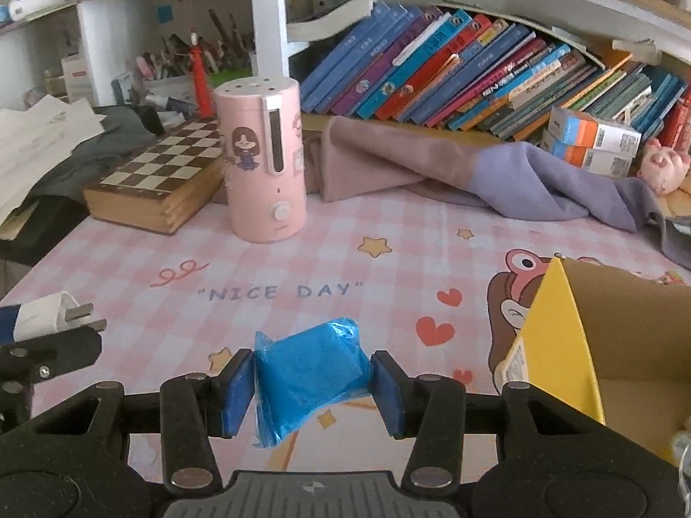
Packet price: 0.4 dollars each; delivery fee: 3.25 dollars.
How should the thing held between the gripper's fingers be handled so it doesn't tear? Grip it gently, without squeezing hard.
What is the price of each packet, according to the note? 0.4 dollars
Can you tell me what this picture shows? A gripper holds a shiny blue packet over a desk with a pink checked cover, with an open yellow box, a pink cylinder, a chessboard box and a row of books around it.
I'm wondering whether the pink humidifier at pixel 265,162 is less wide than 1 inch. no
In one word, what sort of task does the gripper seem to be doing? Moving
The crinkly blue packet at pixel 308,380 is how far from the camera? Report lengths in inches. 5.0
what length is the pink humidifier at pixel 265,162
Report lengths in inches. 7.0
